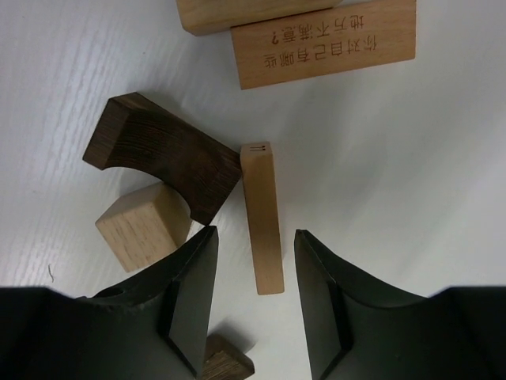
### Taking the top-left corner as the origin, which would have the minimum y pixel coordinate, the dark arched block @ (137, 134) or the tan cube @ (146, 223)?
The dark arched block.

### Quick one, camera's view: which side of the tan cube @ (146, 223) is farther from the gripper, right or left?
Left.

